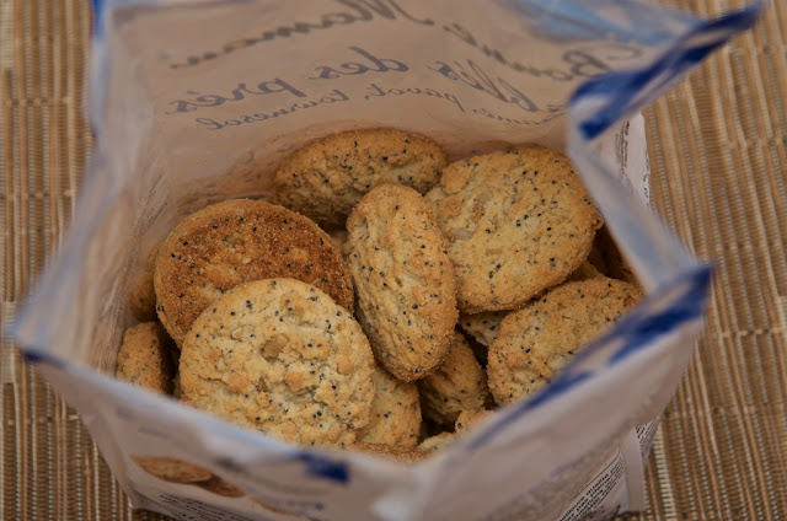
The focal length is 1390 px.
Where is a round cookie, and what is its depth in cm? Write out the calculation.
Position in the image: (280, 363)
Opposite edges: (189, 331), (371, 395)
Span in pixels = √((371 − 189)² + (395 − 331)²) = 193 px
Actual span ≈ 5.4 cm
Depth = focal length × actual span / span in pixels = 1390 × 5.4 / 193 = 38.9 cm
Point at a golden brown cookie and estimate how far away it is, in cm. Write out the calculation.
Position in the image: (240, 258)
Opposite edges: (154, 275), (331, 243)
Span in pixels = √((331 − 154)² + (275 − 243)²) = 180 px
Actual span ≈ 5.3 cm
Depth = focal length × actual span / span in pixels = 1390 × 5.3 / 180 = 40.9 cm
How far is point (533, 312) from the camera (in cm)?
40.5
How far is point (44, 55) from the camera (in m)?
0.507
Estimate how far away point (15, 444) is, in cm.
46.1
